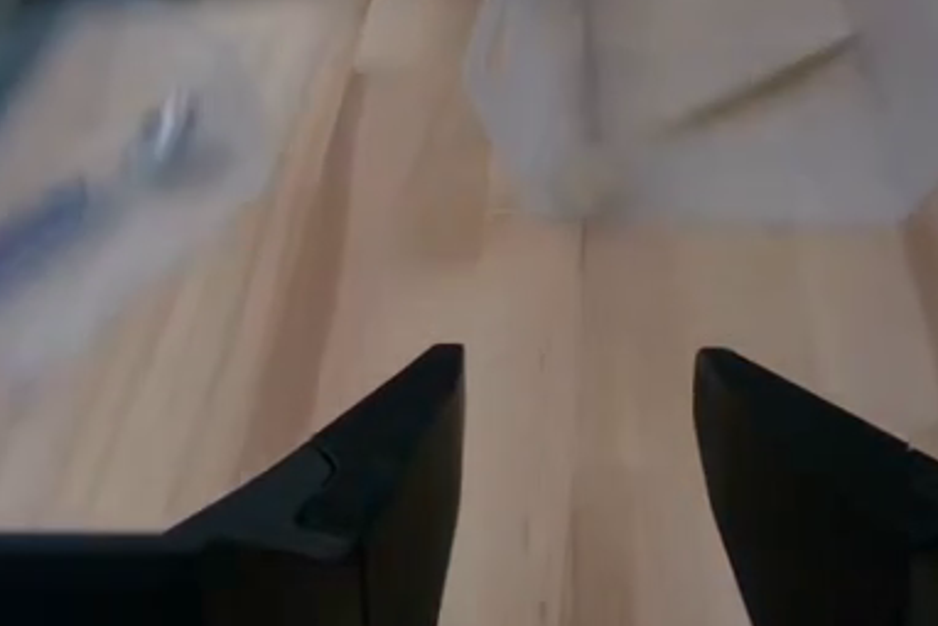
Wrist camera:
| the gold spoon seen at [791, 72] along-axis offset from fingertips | 30.5 cm |
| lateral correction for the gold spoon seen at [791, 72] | right |
